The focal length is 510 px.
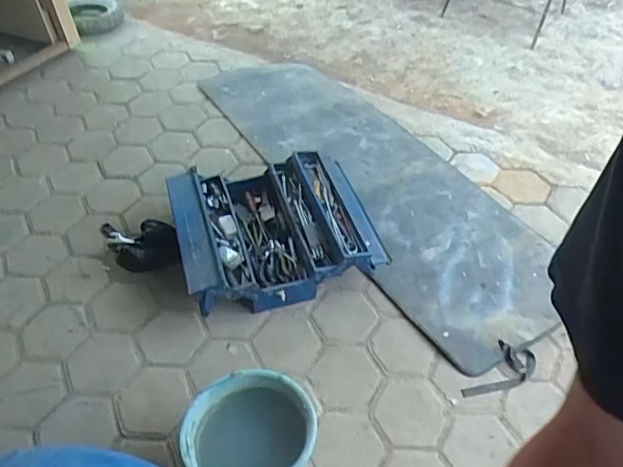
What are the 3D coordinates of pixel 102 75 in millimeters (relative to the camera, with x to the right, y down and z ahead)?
(-915, -691, 2252)

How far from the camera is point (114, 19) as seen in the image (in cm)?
250.2

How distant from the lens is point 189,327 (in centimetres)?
150.5

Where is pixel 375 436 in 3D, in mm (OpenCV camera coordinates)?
(169, 532, 1351)

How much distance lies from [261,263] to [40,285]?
67.8cm

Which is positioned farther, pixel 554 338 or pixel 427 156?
pixel 427 156

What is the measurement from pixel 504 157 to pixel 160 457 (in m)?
1.630

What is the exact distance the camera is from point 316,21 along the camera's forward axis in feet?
8.662

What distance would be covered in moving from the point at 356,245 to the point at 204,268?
0.469 metres

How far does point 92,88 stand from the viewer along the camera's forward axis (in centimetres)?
220.9

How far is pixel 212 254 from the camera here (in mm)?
1483

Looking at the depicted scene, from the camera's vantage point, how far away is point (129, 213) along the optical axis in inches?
70.65

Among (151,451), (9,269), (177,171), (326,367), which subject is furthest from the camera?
(177,171)

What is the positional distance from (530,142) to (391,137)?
611 millimetres

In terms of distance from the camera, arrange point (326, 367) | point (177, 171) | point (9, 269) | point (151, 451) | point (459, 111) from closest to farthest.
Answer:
point (151, 451) → point (326, 367) → point (9, 269) → point (177, 171) → point (459, 111)

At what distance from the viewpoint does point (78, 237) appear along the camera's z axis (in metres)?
1.706

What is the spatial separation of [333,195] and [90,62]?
54.11 inches

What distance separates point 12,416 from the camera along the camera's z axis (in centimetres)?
131.4

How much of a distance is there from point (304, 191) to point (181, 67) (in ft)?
3.395

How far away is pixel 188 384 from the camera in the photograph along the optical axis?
1420mm

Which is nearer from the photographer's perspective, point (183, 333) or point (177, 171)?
point (183, 333)

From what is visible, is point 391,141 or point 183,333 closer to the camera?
point 183,333

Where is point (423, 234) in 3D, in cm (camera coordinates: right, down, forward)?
(39.0, 0.5, 178.3)
